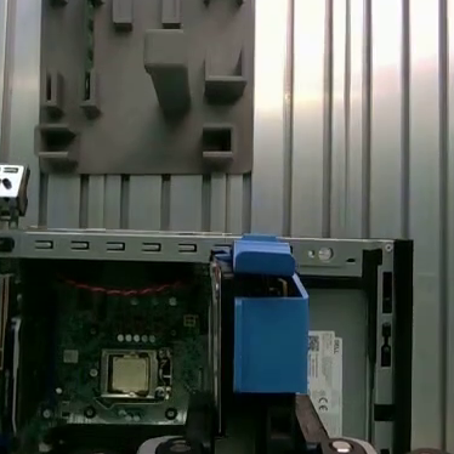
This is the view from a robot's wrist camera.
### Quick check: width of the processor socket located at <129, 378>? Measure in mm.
51

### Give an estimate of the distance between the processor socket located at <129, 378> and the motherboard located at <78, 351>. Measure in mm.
53

